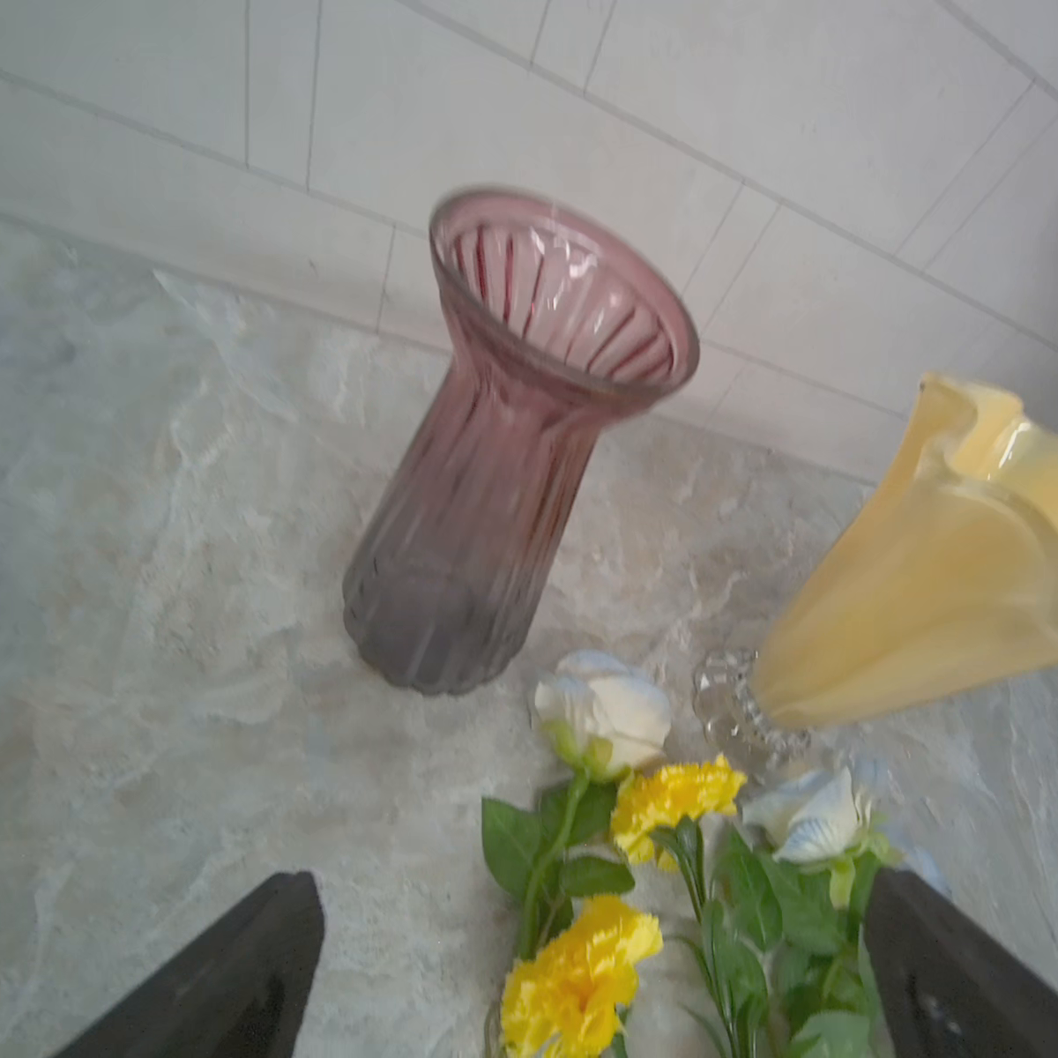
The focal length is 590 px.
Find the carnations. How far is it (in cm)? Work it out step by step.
Position in the image: (578, 971)
Endpoints: (532, 961), (624, 1008)
Apparent size = √((624 - 532)² + (1008 - 961)²) = 103 px
Physical size ≈ 4.2 cm
Distance from the camera = focal length × physical size / apparent size = 590 × 4.2 / 103 = 24.1 cm
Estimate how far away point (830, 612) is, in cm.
30.8
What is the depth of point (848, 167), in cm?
44.7
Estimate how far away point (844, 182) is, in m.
0.46
